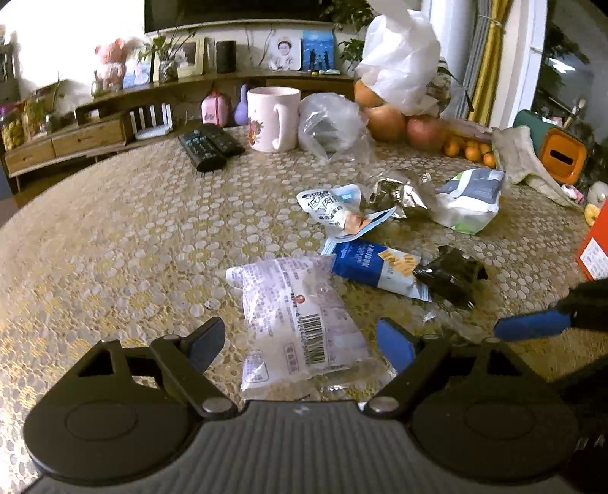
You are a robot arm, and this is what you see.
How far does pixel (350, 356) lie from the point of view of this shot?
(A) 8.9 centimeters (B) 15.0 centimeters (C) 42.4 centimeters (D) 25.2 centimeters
B
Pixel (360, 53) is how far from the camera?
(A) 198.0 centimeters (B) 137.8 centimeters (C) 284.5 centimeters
B
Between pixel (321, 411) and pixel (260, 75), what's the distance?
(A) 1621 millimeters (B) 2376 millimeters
A
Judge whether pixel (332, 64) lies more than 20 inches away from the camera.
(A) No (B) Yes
B
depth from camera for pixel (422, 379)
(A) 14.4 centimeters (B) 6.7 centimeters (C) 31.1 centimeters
B
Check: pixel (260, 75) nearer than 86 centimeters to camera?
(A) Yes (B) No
B
